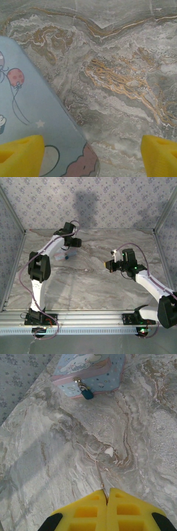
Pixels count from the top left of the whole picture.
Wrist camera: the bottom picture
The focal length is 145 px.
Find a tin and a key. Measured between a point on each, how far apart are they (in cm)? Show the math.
Tin: pixel (98, 376), depth ≈ 32.5 cm
Key: pixel (101, 484), depth ≈ 26.9 cm
Difference in the image plane ≈ 22.8 cm
Depth difference = 32.5 - 26.9 = 5.6 cm
Total distance = √(difference in the image plane² + depth difference²) = √(22.8² + 5.6²) = 23.5 cm
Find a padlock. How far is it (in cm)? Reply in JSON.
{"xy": [85, 393], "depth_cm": 37.7}
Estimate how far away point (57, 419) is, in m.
0.43
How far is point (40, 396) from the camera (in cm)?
53.9
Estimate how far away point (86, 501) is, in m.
0.07
